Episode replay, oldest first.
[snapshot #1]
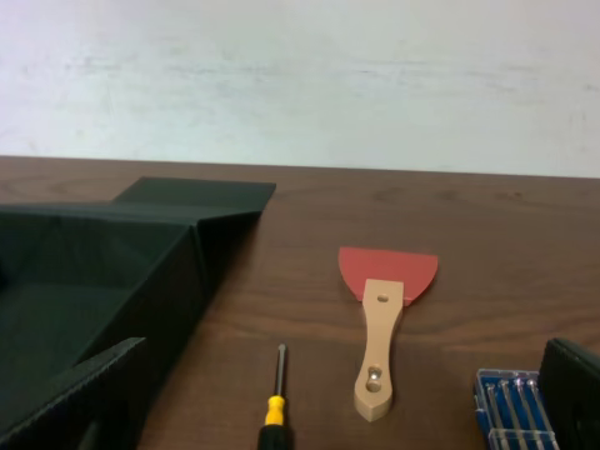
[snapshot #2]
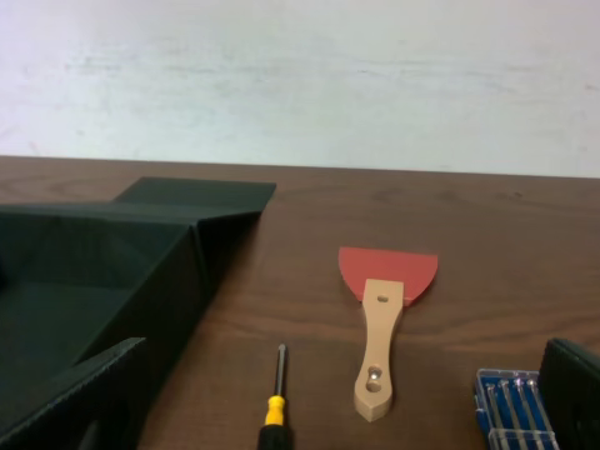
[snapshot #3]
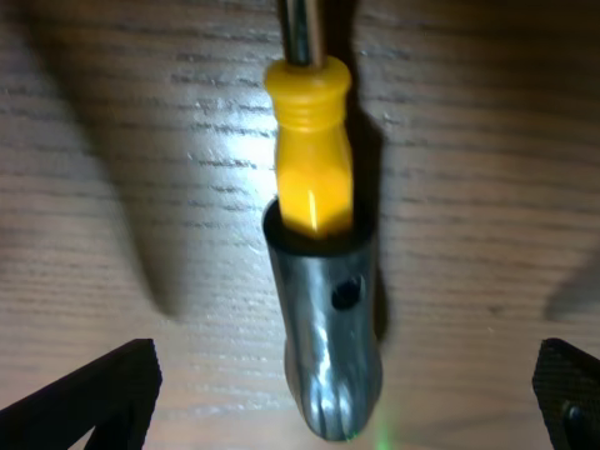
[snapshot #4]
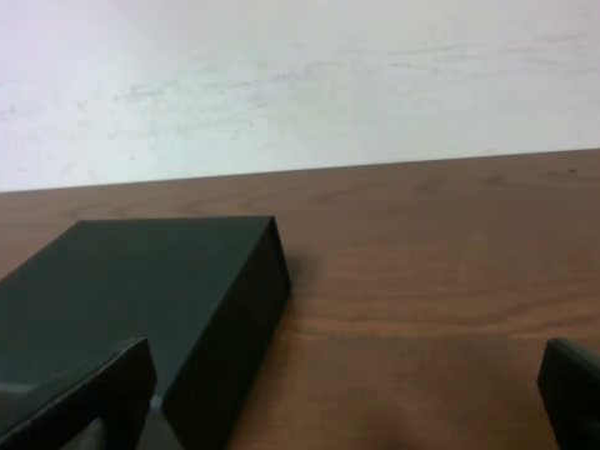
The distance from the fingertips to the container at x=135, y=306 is 0.218m.
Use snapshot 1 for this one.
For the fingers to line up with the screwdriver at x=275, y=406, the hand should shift 0.043m to the left.
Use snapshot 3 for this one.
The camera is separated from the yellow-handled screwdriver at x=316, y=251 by 0.060m.
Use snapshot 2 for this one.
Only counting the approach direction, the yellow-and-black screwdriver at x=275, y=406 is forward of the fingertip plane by 0.110m.
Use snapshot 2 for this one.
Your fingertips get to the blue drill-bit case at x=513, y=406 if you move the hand 0.105m to the right, 0.138m down and 0.111m forward.
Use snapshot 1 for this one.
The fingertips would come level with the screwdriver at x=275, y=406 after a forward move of 0.110m.
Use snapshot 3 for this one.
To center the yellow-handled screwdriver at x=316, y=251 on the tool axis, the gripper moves 0.004m to the left and 0.042m up.
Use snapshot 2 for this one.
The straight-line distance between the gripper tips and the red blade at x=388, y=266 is 0.289m.
